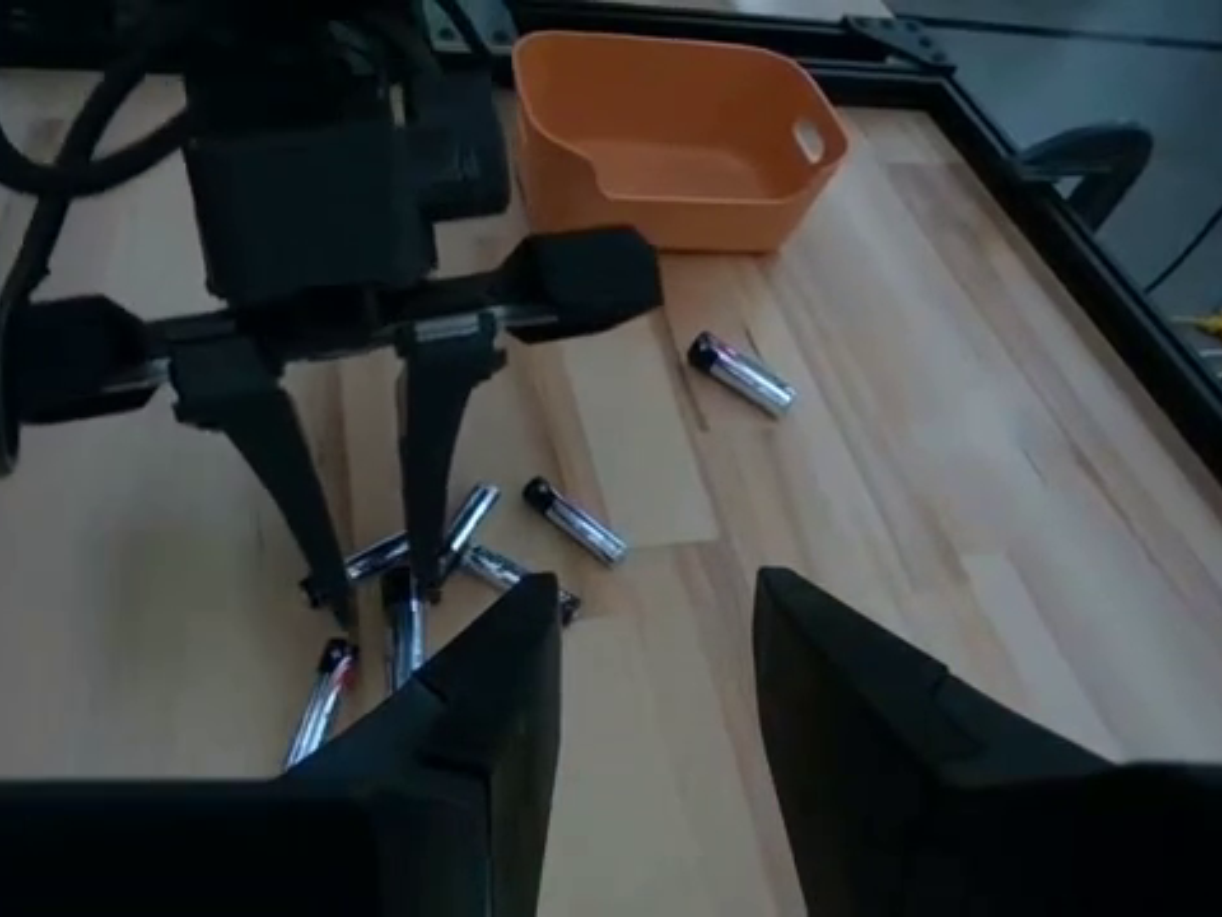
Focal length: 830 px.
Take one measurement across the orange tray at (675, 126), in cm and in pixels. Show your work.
Real span ≈ 15.7 cm
Edges: (516, 132), (844, 159)
Span in the image = √((844 − 516)² + (159 − 132)²) = 329 px
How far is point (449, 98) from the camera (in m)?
0.220
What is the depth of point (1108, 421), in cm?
39.4
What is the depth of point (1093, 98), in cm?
255.3
